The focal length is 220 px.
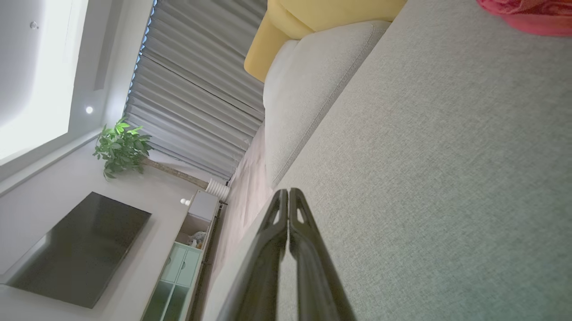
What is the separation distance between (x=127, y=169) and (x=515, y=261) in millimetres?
3913

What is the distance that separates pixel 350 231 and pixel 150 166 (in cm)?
390.1

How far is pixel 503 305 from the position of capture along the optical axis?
108 millimetres

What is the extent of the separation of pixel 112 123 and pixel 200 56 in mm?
1895

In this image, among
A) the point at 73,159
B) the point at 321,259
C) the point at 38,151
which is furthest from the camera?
the point at 73,159

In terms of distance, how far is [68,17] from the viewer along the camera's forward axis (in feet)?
6.94

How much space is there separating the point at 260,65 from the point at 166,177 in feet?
7.38

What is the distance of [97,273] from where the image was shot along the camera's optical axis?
1.98 metres

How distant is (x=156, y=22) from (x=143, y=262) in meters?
3.20

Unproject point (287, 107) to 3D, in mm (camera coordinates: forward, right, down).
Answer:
(753, 4, -245)

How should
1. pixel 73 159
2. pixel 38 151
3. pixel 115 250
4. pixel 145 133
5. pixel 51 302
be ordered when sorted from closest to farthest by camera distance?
pixel 51 302, pixel 115 250, pixel 38 151, pixel 73 159, pixel 145 133

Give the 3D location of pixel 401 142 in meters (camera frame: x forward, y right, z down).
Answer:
(0.205, 0.107, -0.034)

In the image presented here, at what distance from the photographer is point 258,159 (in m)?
2.72

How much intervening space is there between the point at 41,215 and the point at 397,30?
130.52 inches

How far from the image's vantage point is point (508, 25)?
6.20 inches

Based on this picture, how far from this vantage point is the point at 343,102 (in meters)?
0.36

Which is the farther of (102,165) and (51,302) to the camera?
(102,165)

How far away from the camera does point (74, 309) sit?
1.75 m

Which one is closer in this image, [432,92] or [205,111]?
[432,92]

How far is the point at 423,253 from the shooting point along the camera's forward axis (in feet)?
0.50

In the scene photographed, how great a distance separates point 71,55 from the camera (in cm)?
235.0

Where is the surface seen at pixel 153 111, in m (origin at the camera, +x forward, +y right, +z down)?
(3.607, -2.202, -1.121)

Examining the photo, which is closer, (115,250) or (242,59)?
(115,250)
